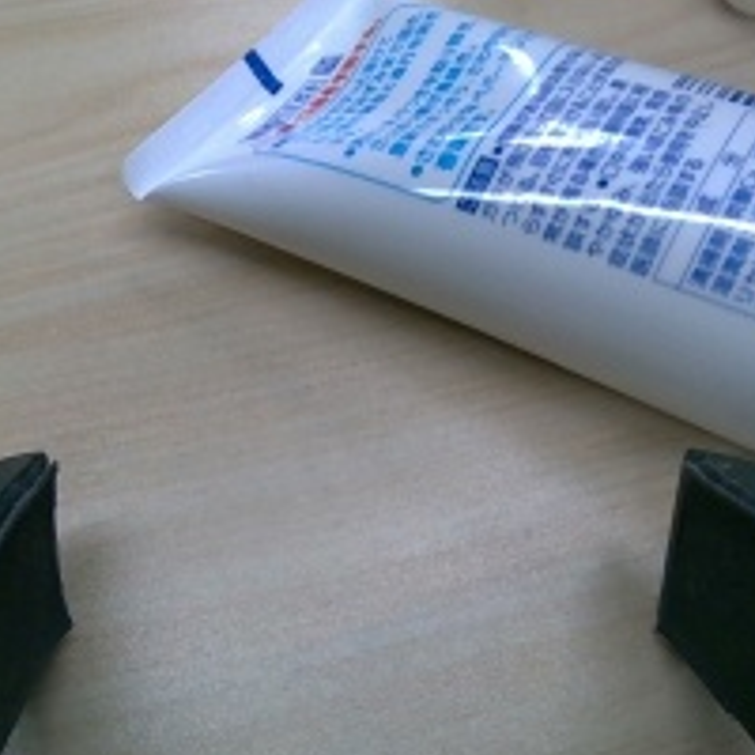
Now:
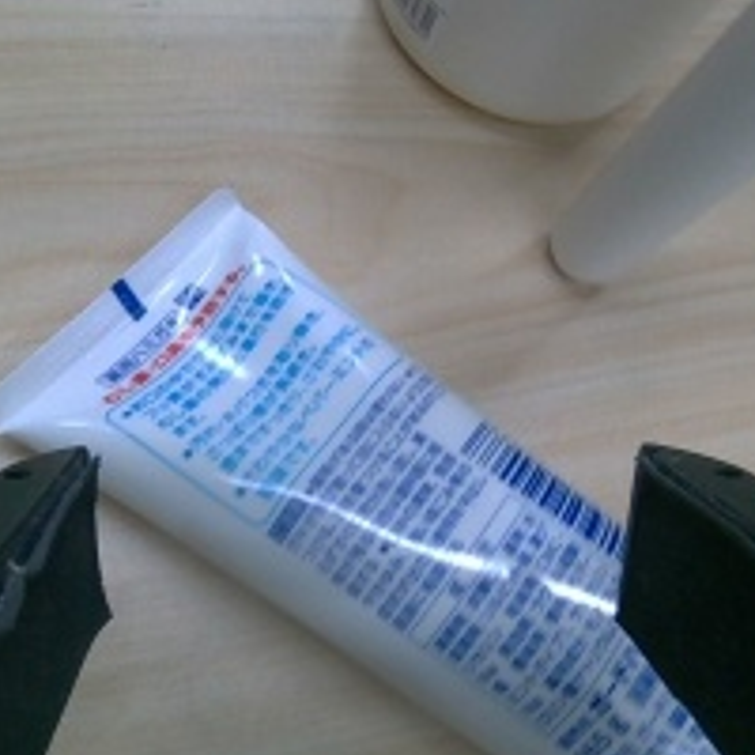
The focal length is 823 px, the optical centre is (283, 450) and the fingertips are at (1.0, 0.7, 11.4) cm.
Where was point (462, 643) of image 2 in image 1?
[729, 265]
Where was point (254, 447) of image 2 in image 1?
[425, 130]
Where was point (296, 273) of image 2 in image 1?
[438, 8]
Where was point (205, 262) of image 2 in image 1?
[339, 24]
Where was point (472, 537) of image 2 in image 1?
[713, 152]
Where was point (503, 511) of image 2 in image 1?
[746, 124]
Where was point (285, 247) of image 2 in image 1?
[421, 2]
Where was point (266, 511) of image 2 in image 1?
[450, 182]
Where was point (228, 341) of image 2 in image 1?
[375, 78]
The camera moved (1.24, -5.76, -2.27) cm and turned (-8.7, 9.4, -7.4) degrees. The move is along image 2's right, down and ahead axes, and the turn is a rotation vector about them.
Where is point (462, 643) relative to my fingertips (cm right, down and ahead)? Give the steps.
Match in image 1: (729, 265)
Lens distortion: small
Corrected for the turn = (729, 265) rotated by (8.7, -9.4, 7.4) degrees = (608, 197)
Disparity in y = 197 − 643 = -446 px
Pixels from centre = 197 − 450 = -253 px
Depth = (focal length × move down − pixels from centre × move ahead) ÷ disparity = (823 × (-5.76) − (-253) × (-2.27)) ÷ (-446) = (-4740.48 − 574.31) ÷ (-446) = -5314.79 ÷ (-446) = 11.9 cm
Right of the camera = (x − centre x) × depth ÷ focal length = (462 − 283) × 11.9 ÷ 823 = 2.6 cm
Down from the camera = (y − centre y) × depth ÷ focal length = (643 − 450) × 11.9 ÷ 823 = 2.8 cm
From the fingertips = (right, down, depth) − fingertips = (2.6, 2.8, 11.9) − (1.0, 0.7, 11.4) = (1.6, 2.1, 0.5) cm
Is that point where the fingertips would close? no
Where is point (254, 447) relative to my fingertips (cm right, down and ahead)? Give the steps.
Match in image 1: (425, 130)
Lens distortion: small
Corrected for the turn = (425, 130) rotated by (8.7, -9.4, 7.4) degrees = (344, -2)
Disparity in y = -2 − 447 = -449 px
Pixels from centre = -2 − 450 = -452 px
Depth = (focal length × move down − pixels from centre × move ahead) ÷ disparity = (823 × (-5.76) − (-452) × (-2.27)) ÷ (-449) = (-4740.48 − 1026.04) ÷ (-449) = -5766.52 ÷ (-449) = 12.8 cm
Right of the camera = (x − centre x) × depth ÷ focal length = (254 − 283) × 12.8 ÷ 823 = -0.5 cm
Down from the camera = (y − centre y) × depth ÷ focal length = (447 − 450) × 12.8 ÷ 823 = 0.0 cm
From the fingertips = (right, down, depth) − fingertips = (-0.5, 0.0, 12.8) − (1.0, 0.7, 11.4) = (-1.5, -0.7, 1.4) cm
Is that point where the fingertips would close? no
